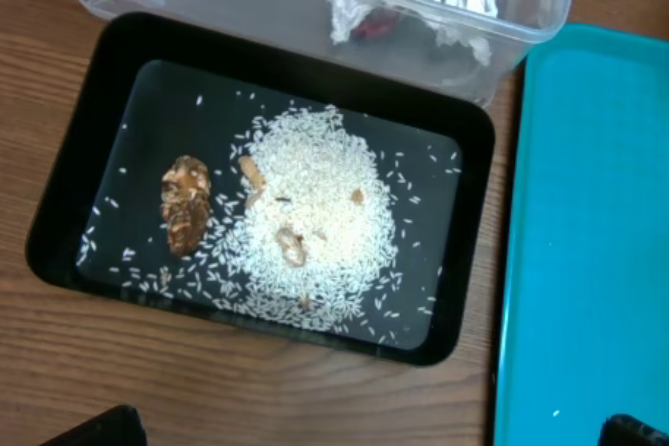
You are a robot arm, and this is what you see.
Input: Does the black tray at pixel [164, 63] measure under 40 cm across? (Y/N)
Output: Y
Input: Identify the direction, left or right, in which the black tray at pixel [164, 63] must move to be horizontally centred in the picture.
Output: Right
